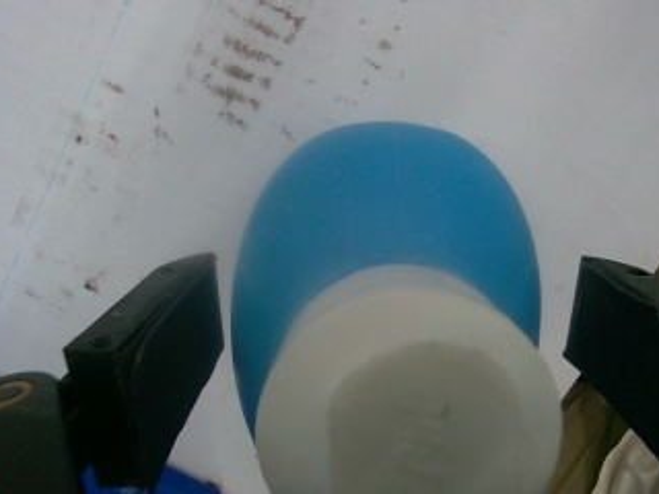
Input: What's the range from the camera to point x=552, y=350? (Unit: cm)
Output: 24.2 centimeters
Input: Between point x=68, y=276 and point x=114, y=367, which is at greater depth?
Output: Point x=68, y=276
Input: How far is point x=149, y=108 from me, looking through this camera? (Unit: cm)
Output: 22.4 centimeters
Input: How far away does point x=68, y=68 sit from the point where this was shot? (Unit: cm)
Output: 22.2 centimeters
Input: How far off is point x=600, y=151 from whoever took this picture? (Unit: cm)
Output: 22.0 centimeters
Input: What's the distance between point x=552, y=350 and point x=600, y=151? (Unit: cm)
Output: 11.0 centimeters
